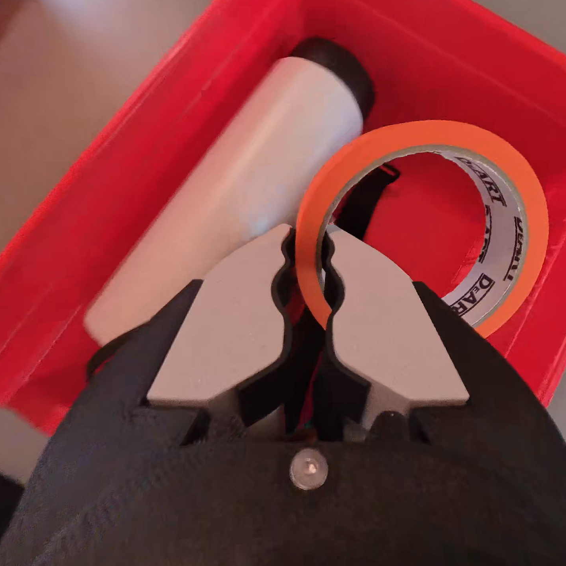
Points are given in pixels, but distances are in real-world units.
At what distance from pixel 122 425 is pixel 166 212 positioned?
0.421 ft

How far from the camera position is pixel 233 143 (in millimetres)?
167

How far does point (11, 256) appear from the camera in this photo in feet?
0.453

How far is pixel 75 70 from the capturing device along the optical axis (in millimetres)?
248

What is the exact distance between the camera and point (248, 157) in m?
0.164

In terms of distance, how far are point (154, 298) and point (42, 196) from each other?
15.7 centimetres

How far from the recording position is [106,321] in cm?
16.4

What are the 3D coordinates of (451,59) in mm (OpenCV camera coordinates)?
(94, -125, 158)

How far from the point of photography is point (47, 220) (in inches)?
5.54

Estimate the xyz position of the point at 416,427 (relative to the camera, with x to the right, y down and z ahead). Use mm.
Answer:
(26, 27, 63)

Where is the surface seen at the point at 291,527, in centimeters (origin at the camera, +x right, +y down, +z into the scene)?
(0.2, 3.3, 4.8)

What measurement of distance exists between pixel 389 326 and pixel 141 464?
0.189 feet

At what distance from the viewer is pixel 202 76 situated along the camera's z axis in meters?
0.157

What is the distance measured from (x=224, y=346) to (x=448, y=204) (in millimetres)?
219

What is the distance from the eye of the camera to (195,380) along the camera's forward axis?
0.071 metres

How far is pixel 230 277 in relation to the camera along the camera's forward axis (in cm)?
9.8

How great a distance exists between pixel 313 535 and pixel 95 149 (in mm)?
153

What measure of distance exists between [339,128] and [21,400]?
0.733 feet
